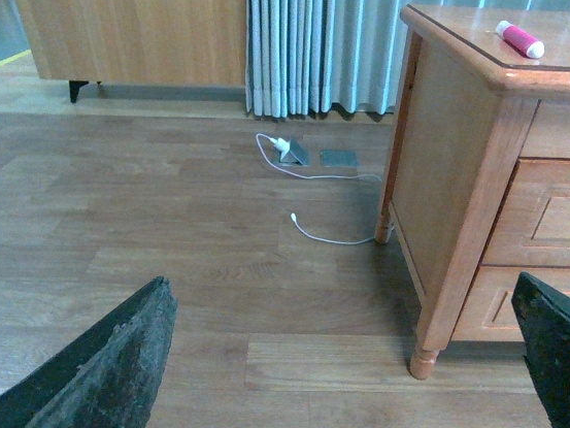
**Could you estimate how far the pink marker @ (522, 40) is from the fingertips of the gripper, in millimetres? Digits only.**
434

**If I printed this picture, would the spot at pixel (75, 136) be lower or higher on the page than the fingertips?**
higher

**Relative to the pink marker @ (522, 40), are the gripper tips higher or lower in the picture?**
lower

